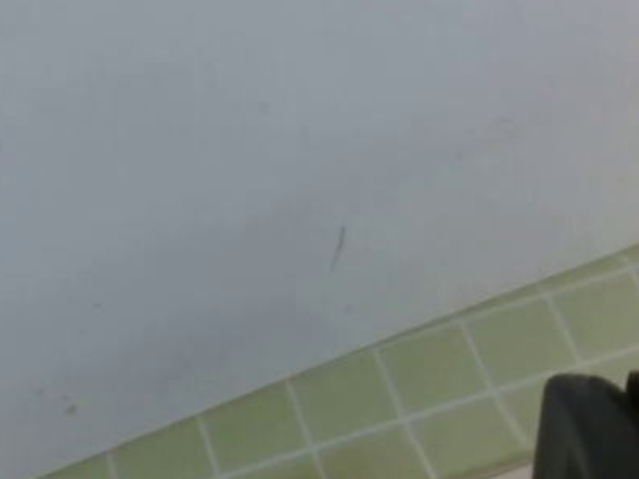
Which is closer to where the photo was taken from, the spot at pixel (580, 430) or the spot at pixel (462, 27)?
spot at pixel (580, 430)
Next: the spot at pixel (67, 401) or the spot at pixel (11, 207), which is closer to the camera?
spot at pixel (11, 207)
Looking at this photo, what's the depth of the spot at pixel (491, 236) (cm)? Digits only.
49.8
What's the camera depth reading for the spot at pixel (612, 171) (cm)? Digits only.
50.8
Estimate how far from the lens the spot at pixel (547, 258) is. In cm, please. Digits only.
53.2
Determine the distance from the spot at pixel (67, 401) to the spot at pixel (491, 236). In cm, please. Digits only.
22.5
